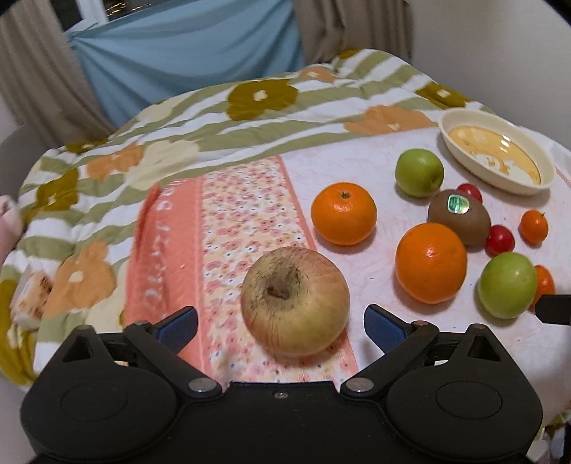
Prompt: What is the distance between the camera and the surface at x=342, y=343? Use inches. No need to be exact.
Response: ~7 in

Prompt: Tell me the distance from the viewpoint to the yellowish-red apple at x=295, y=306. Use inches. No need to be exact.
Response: ~6 in

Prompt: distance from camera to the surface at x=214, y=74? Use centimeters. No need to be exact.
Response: ~119 cm

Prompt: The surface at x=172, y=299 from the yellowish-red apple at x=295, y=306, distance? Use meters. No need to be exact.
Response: ~0.13 m

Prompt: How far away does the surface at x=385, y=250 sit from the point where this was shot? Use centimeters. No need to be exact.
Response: ~23 cm

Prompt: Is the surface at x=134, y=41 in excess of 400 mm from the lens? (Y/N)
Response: Y

